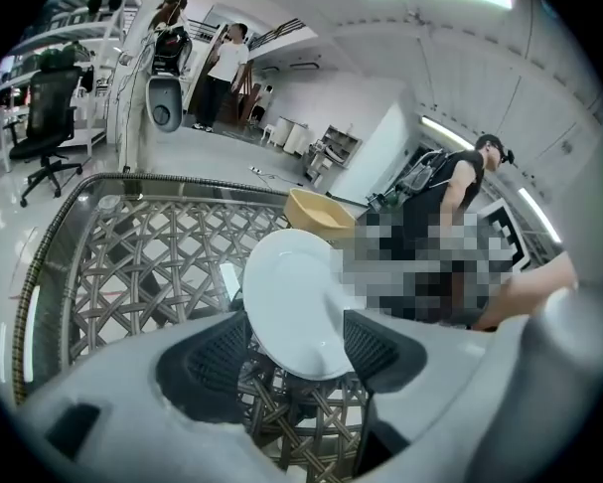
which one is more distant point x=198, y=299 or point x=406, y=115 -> Point x=406, y=115
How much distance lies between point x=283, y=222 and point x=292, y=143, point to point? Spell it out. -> Three hundred eighty centimetres
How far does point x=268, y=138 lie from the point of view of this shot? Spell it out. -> Three hundred twenty-five centimetres
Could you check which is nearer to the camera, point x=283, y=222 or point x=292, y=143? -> Point x=283, y=222
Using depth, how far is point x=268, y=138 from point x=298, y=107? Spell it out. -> One hundred thirty-seven centimetres
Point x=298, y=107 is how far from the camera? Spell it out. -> Three hundred thirty-three centimetres
